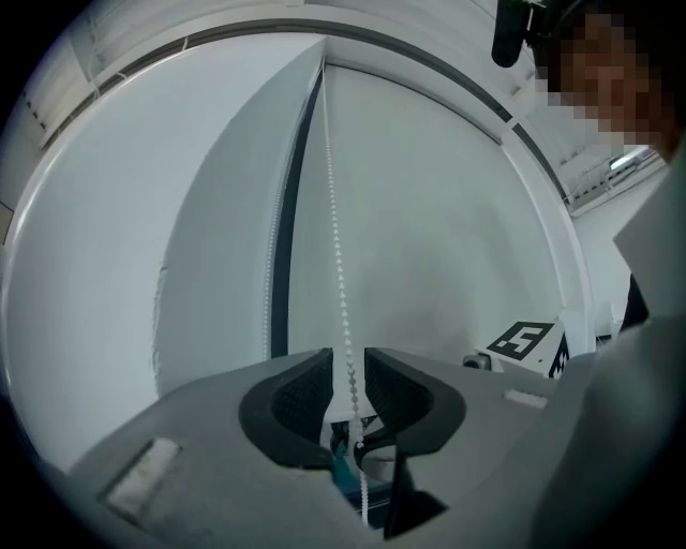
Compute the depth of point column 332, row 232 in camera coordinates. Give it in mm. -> 261 mm
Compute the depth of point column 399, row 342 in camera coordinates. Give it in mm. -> 224 mm
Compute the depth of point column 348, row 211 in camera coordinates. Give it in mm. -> 277 mm
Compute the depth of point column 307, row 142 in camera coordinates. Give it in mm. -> 316 mm
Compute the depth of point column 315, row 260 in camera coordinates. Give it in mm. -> 245 mm
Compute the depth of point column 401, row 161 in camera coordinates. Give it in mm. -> 338 mm
